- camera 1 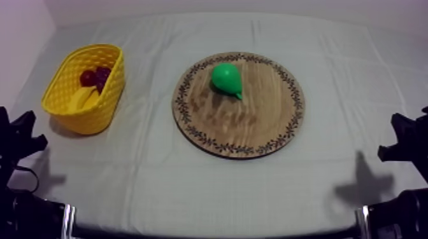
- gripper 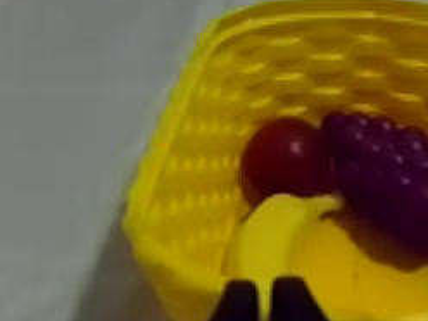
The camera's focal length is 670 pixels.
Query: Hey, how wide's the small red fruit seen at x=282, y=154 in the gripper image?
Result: 50 mm
